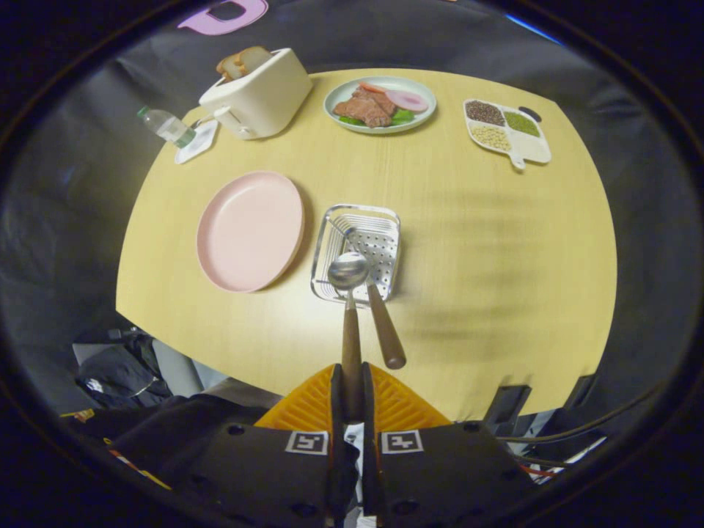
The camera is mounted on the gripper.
Can you tell how far the point at (442, 433) is from the camera, in millimetres?

about 60 mm

Can you tell how far the round worktop near (467, 242) is from the camera, in millimetres?

about 301 mm

Can you tell how far the point at (346, 178) is from the camera, in millimetres?

about 351 mm

Can you tell how far the point at (217, 141) is from the camera, in millimetres?

about 432 mm

Can you tell how far the pink plate near (250, 231) is from the camera, in millimetres?

about 364 mm

